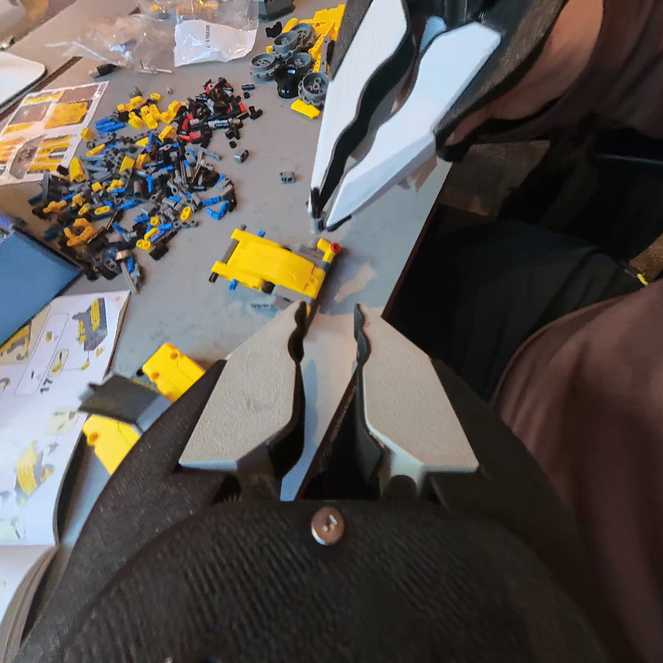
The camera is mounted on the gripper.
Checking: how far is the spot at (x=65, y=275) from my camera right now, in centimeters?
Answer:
25
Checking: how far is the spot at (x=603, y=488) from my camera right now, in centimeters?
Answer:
16
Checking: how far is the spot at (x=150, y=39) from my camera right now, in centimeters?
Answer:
38
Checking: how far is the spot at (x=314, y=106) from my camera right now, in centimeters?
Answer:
31
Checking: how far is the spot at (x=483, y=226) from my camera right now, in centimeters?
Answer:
34
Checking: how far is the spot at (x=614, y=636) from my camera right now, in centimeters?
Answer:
4
